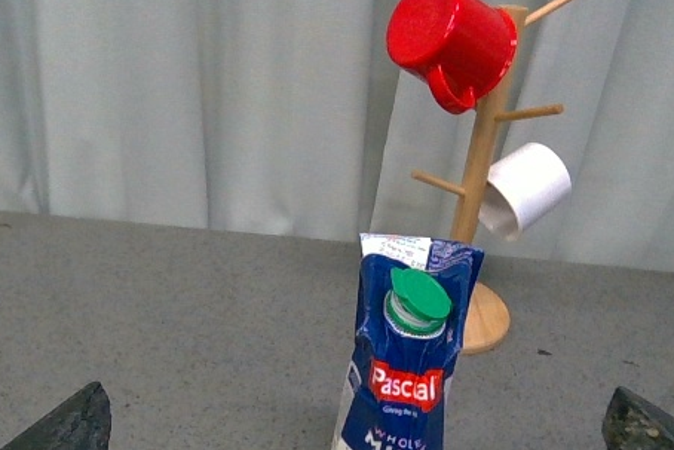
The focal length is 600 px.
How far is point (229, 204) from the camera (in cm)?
71.8
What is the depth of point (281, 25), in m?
0.595
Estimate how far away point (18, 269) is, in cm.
63.7
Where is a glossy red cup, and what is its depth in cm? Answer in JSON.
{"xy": [455, 42], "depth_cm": 39.8}
